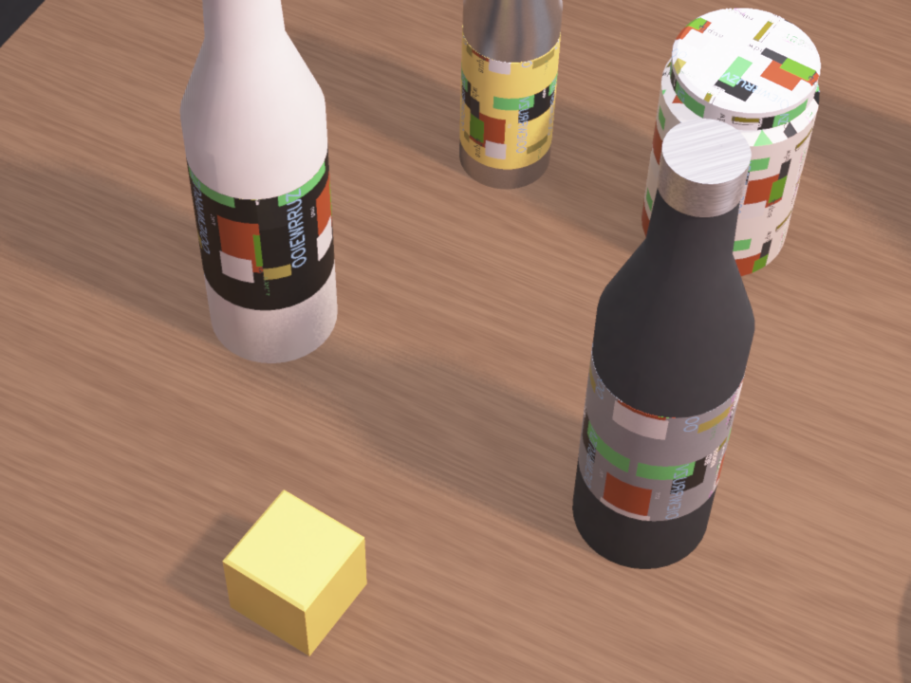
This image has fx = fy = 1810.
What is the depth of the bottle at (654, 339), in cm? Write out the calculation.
Real span ≈ 5.8 cm
Edges: (595, 325), (747, 361)
Apparent span = √((747 − 595)² + (361 − 325)²) = 156 px
Depth = focal length × real span ÷ apparent span = 1810 × 5.8 ÷ 156 = 67.3 cm
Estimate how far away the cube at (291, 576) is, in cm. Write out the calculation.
Real span ≈ 5.4 cm
Edges: (261, 625), (329, 517)
Apparent span = √((329 − 261)² + (625 − 517)²) = 128 px
Depth = focal length × real span ÷ apparent span = 1810 × 5.4 ÷ 128 = 76.4 cm
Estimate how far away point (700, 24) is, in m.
0.813
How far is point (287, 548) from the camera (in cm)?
73.6
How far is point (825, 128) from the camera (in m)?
0.938
